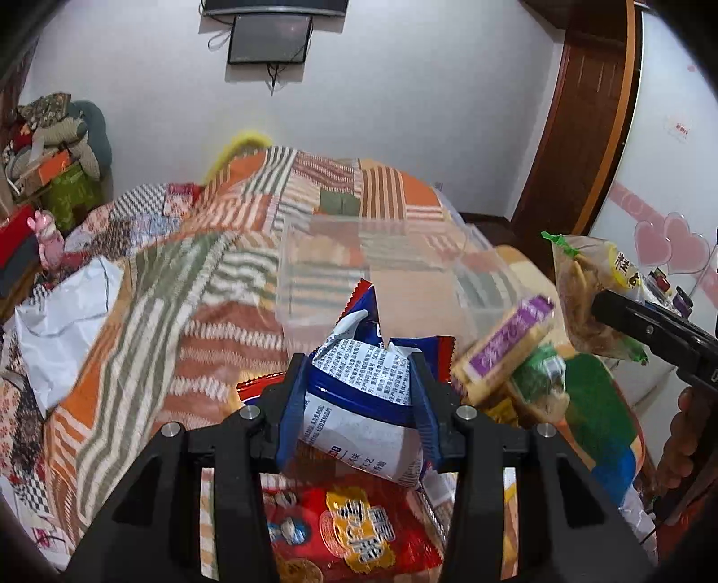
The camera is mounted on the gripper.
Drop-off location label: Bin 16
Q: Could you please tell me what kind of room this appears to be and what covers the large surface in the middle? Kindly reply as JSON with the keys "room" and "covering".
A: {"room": "bedroom", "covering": "patchwork-patterned fabric"}
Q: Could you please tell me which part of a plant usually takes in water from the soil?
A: The roots usually take in water from the soil.
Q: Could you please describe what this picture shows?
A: A black gripper holds a blue and white packet above other packaged snacks and a clear plastic box, while a second gripper at the right holds another bag in a room with a patchwork-covered bed.
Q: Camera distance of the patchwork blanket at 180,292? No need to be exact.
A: 28 cm.
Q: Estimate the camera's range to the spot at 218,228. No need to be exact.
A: Somewhere near 47 cm.
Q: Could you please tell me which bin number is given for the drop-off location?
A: The drop-off location is bin 16.
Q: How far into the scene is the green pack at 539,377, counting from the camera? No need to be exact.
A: It's about 20 cm away.
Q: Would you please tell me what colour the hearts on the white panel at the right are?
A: The hearts are pink.
